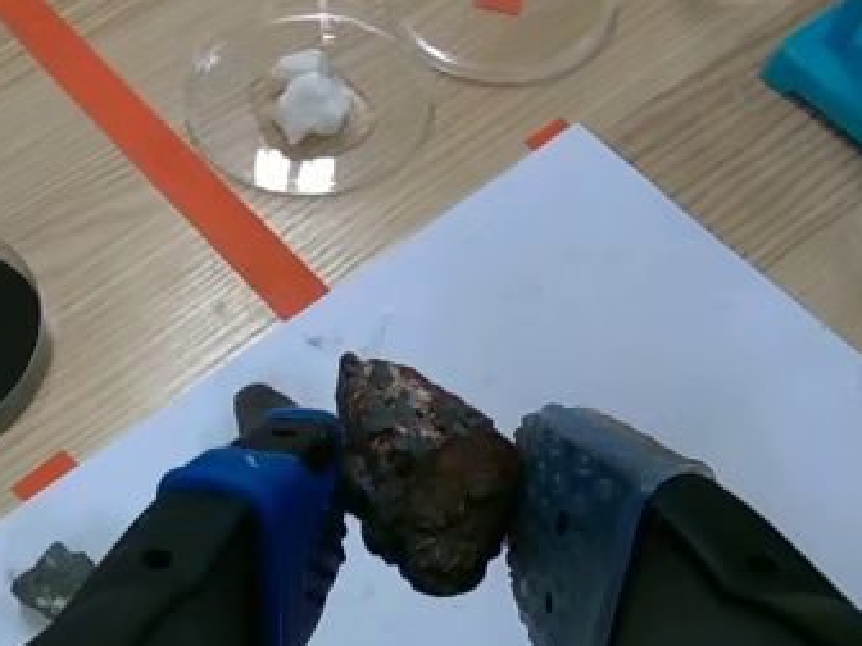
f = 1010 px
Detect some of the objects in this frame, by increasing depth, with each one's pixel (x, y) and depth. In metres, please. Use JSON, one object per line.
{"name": "gray rock", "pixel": [44, 588], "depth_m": 0.278}
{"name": "gray rock", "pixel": [255, 401], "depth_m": 0.305}
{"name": "white rock", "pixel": [314, 103], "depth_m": 0.360}
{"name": "white rock", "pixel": [314, 60], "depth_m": 0.372}
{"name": "petri dish", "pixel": [229, 83], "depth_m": 0.382}

